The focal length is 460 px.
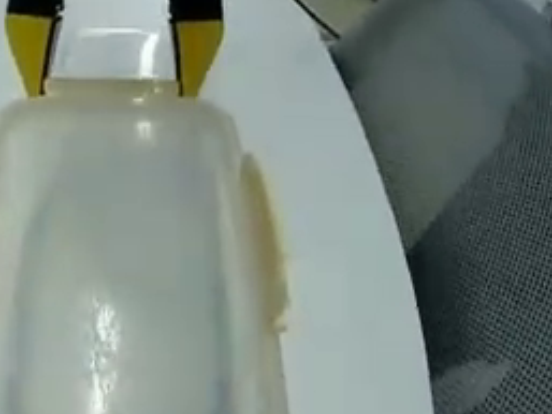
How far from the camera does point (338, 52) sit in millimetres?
458

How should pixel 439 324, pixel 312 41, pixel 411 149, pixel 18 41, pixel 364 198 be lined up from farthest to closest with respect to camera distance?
pixel 312 41, pixel 411 149, pixel 364 198, pixel 439 324, pixel 18 41

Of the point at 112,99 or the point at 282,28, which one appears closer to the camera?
the point at 112,99

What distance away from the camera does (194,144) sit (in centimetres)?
19.7

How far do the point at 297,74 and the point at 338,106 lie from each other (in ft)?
0.164

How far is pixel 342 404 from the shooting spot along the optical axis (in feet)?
0.751

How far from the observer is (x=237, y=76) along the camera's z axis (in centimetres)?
38.9

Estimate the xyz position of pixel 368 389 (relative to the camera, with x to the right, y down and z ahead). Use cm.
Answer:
(5.6, 9.7, 23.9)

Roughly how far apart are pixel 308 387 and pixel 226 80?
0.258m

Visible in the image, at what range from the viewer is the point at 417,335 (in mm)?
271

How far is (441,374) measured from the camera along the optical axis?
275 millimetres

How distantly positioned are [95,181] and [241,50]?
0.938 feet

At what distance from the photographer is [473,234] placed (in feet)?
1.011

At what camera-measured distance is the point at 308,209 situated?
308 millimetres

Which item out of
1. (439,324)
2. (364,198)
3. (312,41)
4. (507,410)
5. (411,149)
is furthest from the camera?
(312,41)

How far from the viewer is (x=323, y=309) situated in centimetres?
26.2

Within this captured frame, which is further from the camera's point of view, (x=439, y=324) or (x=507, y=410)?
(x=439, y=324)

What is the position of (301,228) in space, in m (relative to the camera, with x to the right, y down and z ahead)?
(0.017, 0.013, 0.296)

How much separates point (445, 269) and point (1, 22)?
1.520ft

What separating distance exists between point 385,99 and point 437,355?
0.230 metres

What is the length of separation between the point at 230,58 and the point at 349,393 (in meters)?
0.300

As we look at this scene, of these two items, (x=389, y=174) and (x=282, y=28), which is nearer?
(x=389, y=174)

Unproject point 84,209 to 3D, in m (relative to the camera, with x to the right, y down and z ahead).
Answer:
(-0.073, -0.001, 0.166)
